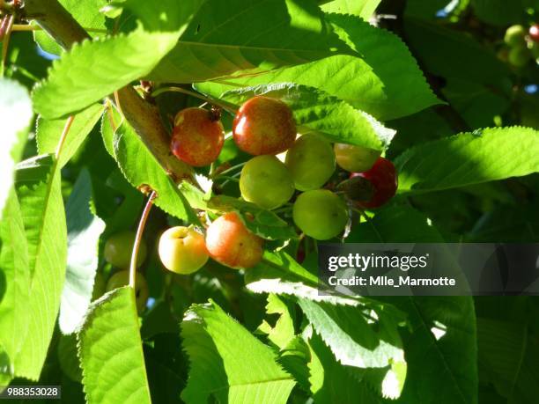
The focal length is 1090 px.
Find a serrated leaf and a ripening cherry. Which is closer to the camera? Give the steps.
Serrated leaf: pixel (355, 75), depth ≈ 36.9 cm
Ripening cherry: pixel (264, 127), depth ≈ 33.2 cm
Compare the depths: 33.2 < 36.9
Answer: ripening cherry
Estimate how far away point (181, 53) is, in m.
0.34
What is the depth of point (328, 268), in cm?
36.3
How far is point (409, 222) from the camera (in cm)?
37.1
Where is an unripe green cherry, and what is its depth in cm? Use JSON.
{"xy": [310, 162], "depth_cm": 34.5}
